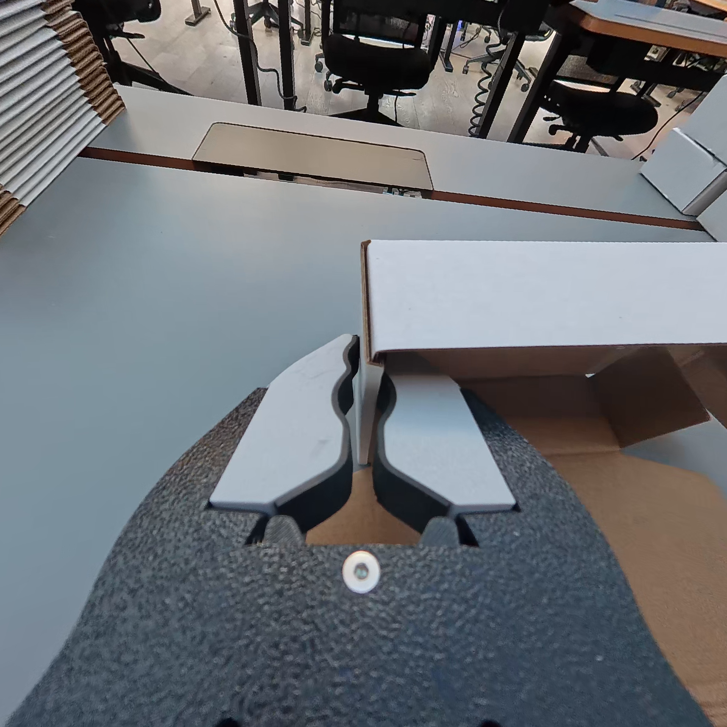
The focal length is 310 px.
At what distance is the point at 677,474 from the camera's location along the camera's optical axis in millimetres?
186

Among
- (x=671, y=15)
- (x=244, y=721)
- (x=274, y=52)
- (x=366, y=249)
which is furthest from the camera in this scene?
(x=274, y=52)

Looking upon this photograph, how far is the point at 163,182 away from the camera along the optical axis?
0.927ft

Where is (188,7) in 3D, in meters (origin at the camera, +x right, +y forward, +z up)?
(-1.720, 3.003, 3.510)

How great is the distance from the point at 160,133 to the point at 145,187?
0.352ft

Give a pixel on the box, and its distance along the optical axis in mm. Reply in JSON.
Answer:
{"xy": [543, 295], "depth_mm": 93}

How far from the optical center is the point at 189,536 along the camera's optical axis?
0.188 ft

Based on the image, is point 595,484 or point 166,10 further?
point 166,10

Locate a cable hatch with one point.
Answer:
(311, 157)

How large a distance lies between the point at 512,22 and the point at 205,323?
1.646 meters

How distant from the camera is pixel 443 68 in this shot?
121.24 inches

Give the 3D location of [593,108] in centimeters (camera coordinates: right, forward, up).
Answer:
(116.0, 153.8, 128.6)

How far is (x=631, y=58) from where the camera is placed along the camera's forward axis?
119.8cm

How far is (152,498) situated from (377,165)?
393 millimetres

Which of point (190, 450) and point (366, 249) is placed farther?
point (366, 249)

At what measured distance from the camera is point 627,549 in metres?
0.159

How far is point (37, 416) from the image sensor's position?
0.159 metres

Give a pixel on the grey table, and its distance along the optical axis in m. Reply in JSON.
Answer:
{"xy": [157, 314], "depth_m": 0.203}

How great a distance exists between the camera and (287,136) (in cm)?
36.3

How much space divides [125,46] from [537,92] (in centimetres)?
295.0
